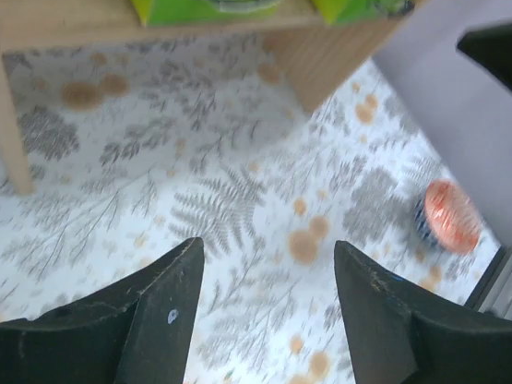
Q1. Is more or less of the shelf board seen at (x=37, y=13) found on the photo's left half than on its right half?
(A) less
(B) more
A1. (B) more

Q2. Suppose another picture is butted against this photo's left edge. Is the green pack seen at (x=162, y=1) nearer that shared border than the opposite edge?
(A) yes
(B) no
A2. (A) yes

